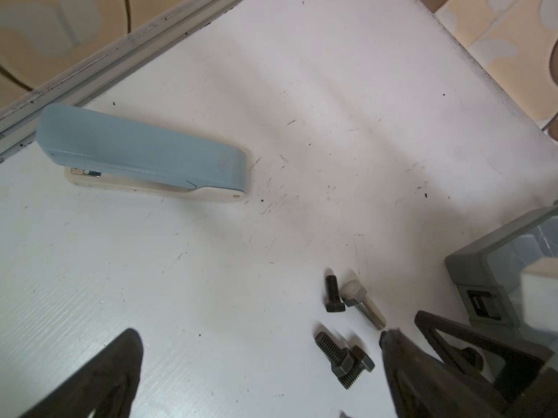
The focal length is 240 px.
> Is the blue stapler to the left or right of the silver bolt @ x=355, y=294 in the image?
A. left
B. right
A
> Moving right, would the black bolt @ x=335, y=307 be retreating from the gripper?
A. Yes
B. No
A
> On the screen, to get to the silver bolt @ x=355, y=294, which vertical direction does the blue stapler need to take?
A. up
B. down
B
